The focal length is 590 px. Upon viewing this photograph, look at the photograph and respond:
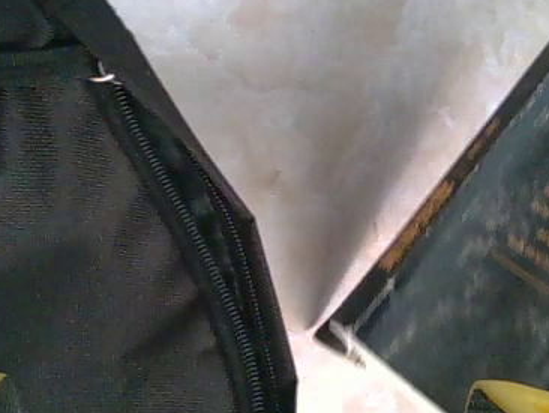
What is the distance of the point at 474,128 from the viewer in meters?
0.413

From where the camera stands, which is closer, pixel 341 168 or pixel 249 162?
pixel 249 162

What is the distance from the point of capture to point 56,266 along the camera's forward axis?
0.179m

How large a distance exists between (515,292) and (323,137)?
0.541ft

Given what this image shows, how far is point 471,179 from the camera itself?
20.5cm

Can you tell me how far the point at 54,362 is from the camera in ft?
0.581

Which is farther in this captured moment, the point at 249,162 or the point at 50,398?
the point at 249,162

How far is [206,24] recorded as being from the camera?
291 mm

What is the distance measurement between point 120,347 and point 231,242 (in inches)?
1.93

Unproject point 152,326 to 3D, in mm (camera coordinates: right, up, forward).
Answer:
(-40, -39, 192)

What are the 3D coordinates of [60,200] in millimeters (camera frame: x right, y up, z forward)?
(-65, 2, 177)

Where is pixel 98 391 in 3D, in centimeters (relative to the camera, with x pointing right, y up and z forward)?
(-5.5, -5.8, 18.2)

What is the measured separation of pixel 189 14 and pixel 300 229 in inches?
5.09

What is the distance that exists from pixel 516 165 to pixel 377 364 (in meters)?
0.083

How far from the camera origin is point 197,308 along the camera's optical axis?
0.197 meters

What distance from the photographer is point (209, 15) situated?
291mm

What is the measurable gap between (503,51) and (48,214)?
0.360 meters

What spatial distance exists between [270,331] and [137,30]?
0.158 m

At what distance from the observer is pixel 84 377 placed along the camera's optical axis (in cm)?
18.1

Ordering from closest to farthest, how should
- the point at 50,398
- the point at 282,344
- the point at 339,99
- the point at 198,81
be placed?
the point at 50,398
the point at 282,344
the point at 198,81
the point at 339,99

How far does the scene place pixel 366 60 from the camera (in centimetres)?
35.3

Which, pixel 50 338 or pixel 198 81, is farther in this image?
pixel 198 81

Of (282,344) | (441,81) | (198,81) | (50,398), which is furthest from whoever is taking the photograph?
(441,81)
